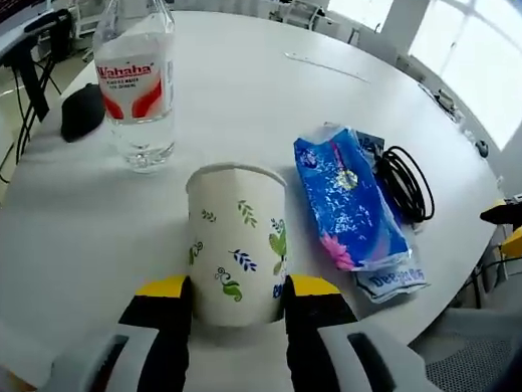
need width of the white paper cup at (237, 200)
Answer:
5.0 cm
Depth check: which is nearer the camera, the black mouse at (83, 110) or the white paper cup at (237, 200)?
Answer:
The white paper cup
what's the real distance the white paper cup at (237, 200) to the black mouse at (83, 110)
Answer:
21.5 cm
